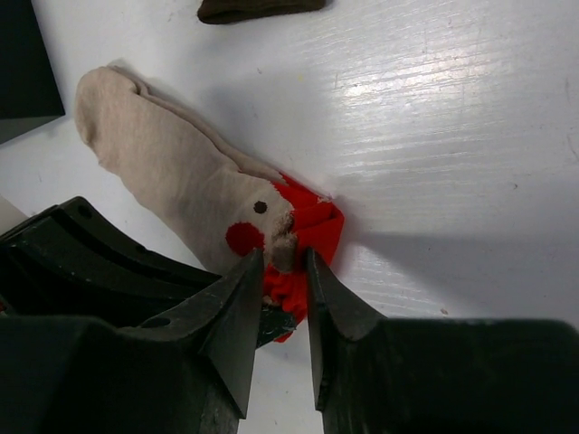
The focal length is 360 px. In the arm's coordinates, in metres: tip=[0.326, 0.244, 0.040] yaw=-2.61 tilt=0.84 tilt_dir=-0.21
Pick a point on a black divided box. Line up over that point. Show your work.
Black divided box: at (31, 103)
Spot straight below the gripper: (289, 256)
Offset right in the picture ≈ -0.278 m
Offset up in the picture ≈ 0.057 m
Picture right, in the arm's axes = (cos(yaw), sin(yaw)) = (cos(-2.61), sin(-2.61)) = (-0.862, -0.507)
Picture up, in the arm's axes = (-sin(yaw), cos(yaw)) = (0.507, -0.862)
Move = offset right * picture right + offset up * picture up = -0.278 * (-0.862, -0.507) + 0.057 * (0.507, -0.862) = (0.269, 0.092) m
Target = tip + move = (0.326, 0.244) + (0.269, 0.092) = (0.595, 0.336) m
Length of the move = sqrt(0.269^2 + 0.092^2) = 0.284 m
Lined up already (within 0.02 m)? 0.284 >= 0.02, so no
